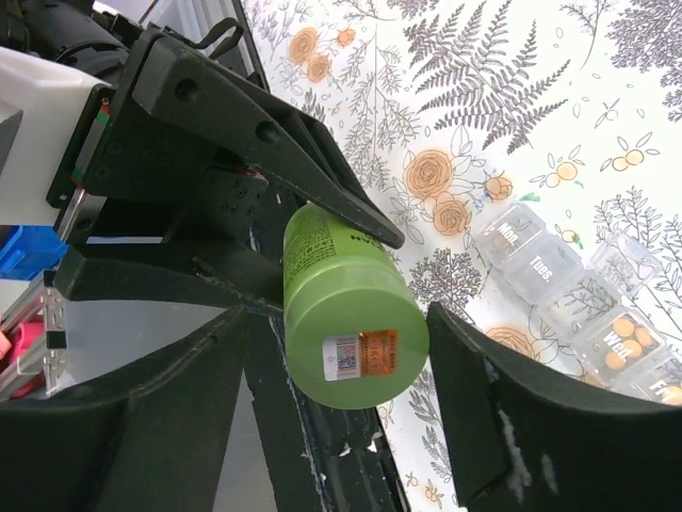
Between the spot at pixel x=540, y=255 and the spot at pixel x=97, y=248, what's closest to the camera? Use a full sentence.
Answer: Between the spot at pixel x=97, y=248 and the spot at pixel x=540, y=255, the nearer to the camera turns out to be the spot at pixel x=97, y=248.
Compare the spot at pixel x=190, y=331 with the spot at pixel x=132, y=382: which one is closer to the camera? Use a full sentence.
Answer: Between the spot at pixel x=190, y=331 and the spot at pixel x=132, y=382, the one closer to the camera is the spot at pixel x=132, y=382.
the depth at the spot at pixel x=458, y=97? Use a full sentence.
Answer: The spot at pixel x=458, y=97 appears at a camera distance of 12.7 inches.
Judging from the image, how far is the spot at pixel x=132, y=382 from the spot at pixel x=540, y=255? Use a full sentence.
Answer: As the crow flies, the spot at pixel x=132, y=382 to the spot at pixel x=540, y=255 is 9.3 inches.
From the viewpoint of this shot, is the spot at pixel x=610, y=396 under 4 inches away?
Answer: yes
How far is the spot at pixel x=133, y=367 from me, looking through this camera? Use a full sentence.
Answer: The depth of the spot at pixel x=133, y=367 is 3.5 inches.
